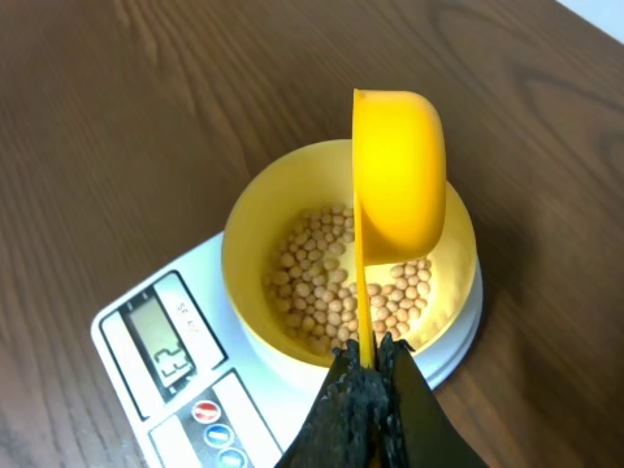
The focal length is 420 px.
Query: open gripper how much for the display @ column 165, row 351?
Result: About 1.9 cm.
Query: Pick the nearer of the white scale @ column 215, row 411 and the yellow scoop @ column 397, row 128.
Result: Going with the yellow scoop.
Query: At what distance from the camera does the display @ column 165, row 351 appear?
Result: The depth is 23.9 cm.
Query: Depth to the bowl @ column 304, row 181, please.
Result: Approximately 23.4 cm.
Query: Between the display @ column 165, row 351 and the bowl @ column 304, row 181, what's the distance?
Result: Roughly 12.5 cm.
